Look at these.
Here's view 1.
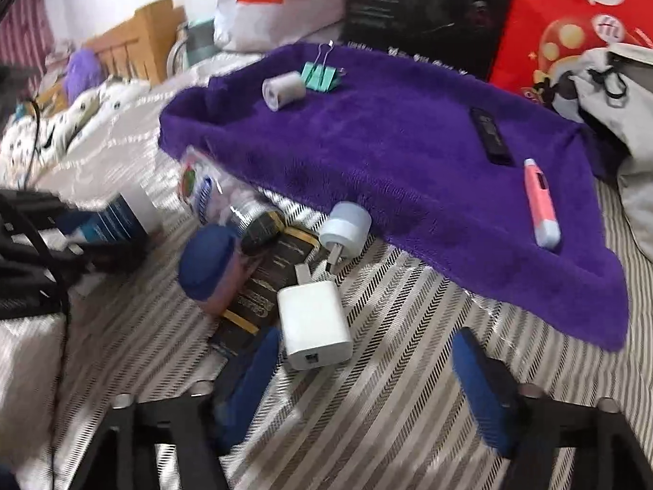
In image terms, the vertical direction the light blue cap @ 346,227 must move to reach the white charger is down.
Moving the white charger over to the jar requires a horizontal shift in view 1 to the left.
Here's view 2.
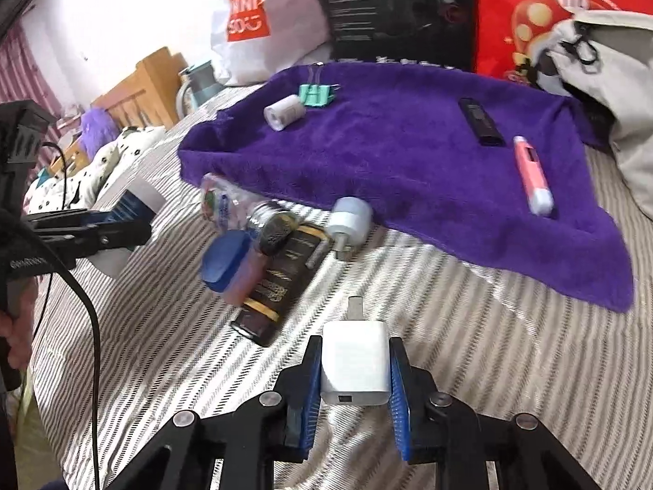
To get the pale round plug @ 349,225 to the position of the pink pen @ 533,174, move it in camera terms 12.5 cm right, 4.2 cm up and 0.6 cm forward.
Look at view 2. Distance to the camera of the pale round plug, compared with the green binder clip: closer.
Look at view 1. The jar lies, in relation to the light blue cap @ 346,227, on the left side of it in the image.
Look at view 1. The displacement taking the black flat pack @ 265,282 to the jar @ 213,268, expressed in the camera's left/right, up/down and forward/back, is 1.6 cm left, 0.8 cm up and 2.3 cm back.
